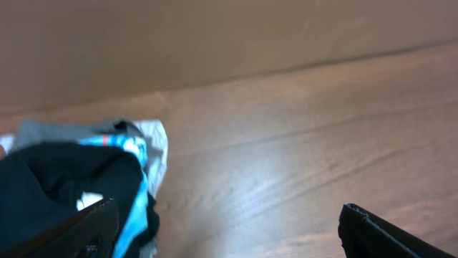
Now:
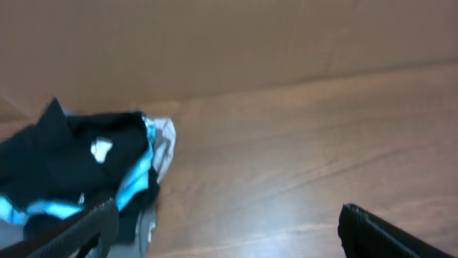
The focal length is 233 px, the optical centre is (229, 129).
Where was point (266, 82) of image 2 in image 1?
[266, 69]
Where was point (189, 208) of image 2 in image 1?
[188, 225]
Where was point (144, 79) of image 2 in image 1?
[123, 74]
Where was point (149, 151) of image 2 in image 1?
[144, 182]
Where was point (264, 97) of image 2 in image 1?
[263, 88]
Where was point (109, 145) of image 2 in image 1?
[99, 197]
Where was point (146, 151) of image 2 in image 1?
[141, 184]
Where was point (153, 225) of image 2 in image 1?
[154, 251]
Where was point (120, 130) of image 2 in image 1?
[107, 169]
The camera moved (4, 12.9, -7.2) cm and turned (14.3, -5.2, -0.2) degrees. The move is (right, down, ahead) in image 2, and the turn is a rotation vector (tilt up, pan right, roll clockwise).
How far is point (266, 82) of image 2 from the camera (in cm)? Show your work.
Match in image 1: (266, 69)
Lens distortion: small
Corrected for the turn = (266, 69) rotated by (-14.3, 5.2, 0.2) degrees = (287, 128)
Shift in y = 128 - 82 = 46 px
Pixels from centre = 128 - 129 = -1 px
Depth = (focal length × move down - pixels from centre × move ahead) / shift = (233 × 12.9 - (-1) × (-7.2)) / 46 = (3005.7 - 7.2) / 46 = 2998.5 / 46 = 65.2 cm
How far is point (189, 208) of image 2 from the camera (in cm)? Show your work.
Match in image 1: (188, 225)
Lens distortion: small
Corrected for the turn = (188, 225) rotated by (-14.3, 5.2, 0.2) degrees = (205, 301)
Shift in y = 301 - 208 = 93 px
Pixels from centre = 301 - 129 = 172 px
Depth = (focal length × move down - pixels from centre × move ahead) / shift = (233 × 12.9 - 172 × (-7.2)) / 93 = (3005.7 - (-1238.4)) / 93 = 4244.1 / 93 = 45.6 cm
